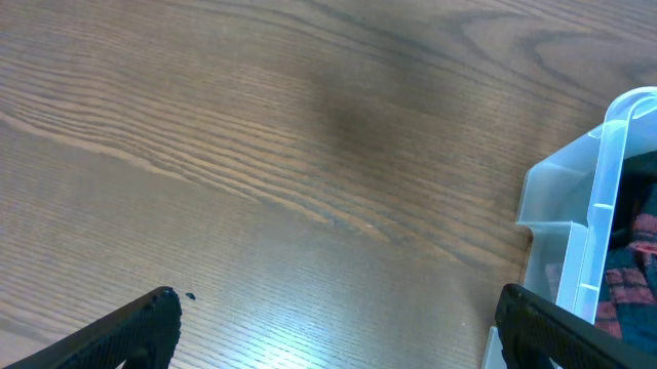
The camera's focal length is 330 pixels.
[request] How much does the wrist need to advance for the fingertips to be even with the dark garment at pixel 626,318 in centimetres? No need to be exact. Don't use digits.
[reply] eleven centimetres
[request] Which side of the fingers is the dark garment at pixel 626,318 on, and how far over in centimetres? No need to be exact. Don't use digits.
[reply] twenty-two centimetres right
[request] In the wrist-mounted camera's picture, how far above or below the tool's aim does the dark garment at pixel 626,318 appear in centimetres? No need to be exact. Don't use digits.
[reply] thirteen centimetres down
